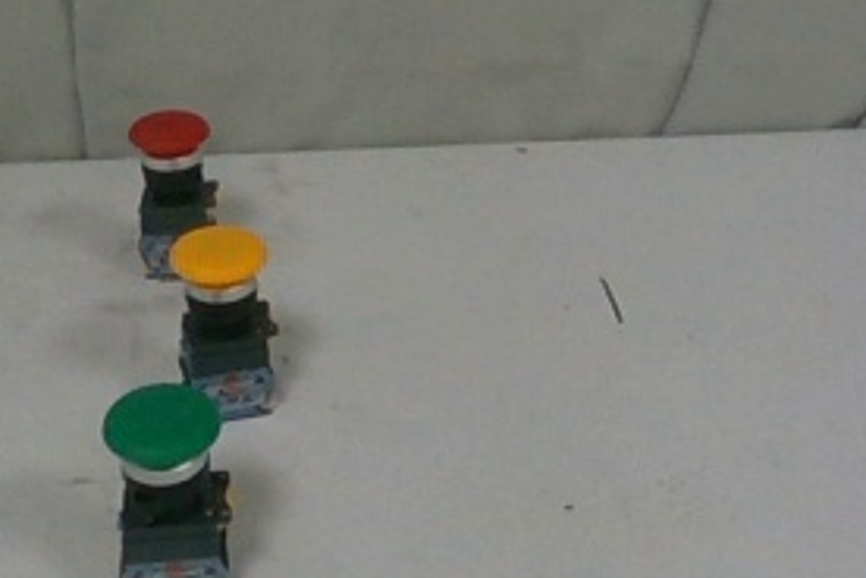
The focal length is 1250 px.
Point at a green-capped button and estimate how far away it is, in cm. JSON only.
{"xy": [164, 428], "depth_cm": 40.1}
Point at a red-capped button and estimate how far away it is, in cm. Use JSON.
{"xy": [164, 136], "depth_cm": 58.5}
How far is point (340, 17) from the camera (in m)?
0.664
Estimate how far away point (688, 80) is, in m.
0.694
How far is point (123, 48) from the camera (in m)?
0.673
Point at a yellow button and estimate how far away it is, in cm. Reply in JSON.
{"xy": [211, 256], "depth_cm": 48.7}
